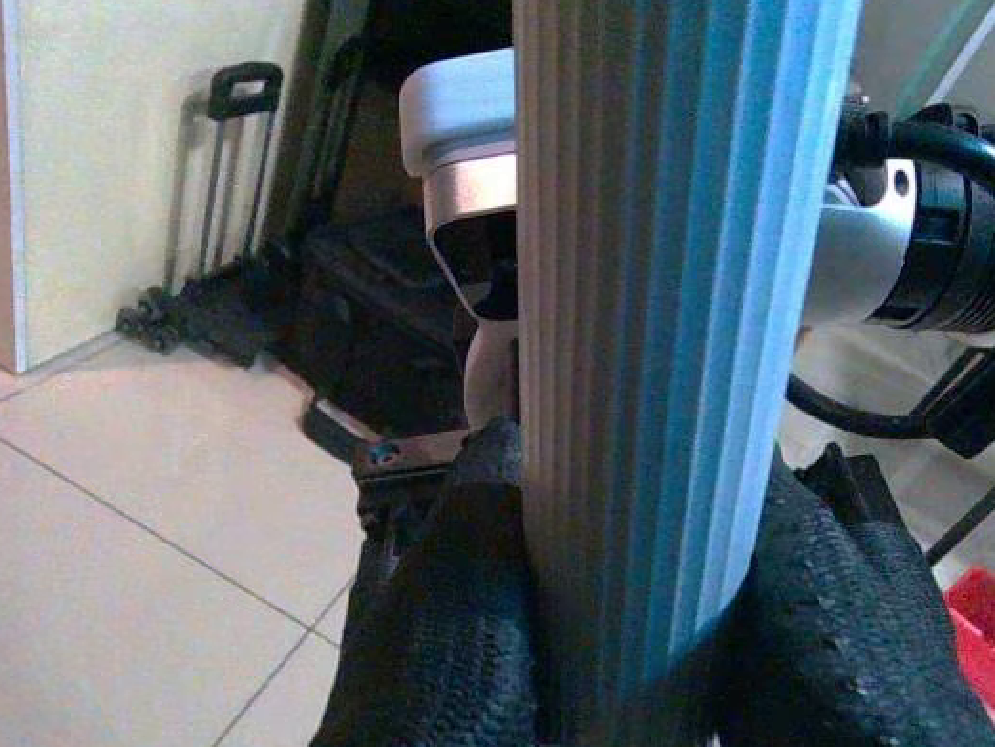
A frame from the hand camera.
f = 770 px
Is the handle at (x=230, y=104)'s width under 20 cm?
yes
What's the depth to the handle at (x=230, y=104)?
about 104.7 cm
